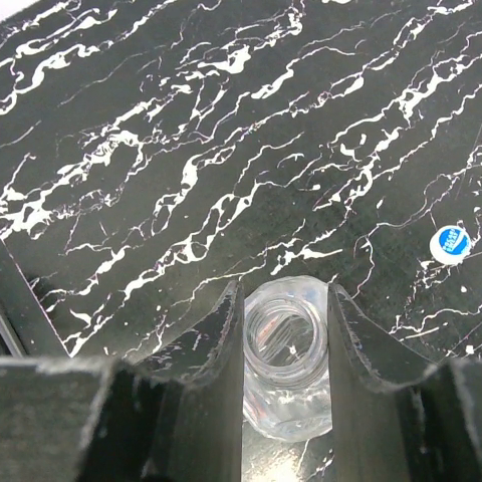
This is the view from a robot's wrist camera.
Sorting items by how far they are from the camera, farthest first, does the white cap @ (451, 241) come after the bottle @ (286, 382)?
no

To tow the white cap @ (451, 241) toward the nearer side edge of the picture, do you pull it right?
yes

A robot reported the bottle @ (286, 382) as the less distant object compared with the white cap @ (451, 241). Was that report accurate?
yes

Were the wrist camera rolled upside down about its lens axis, would the bottle @ (286, 382) show up to the left or right of the white cap @ (451, 241)?
right

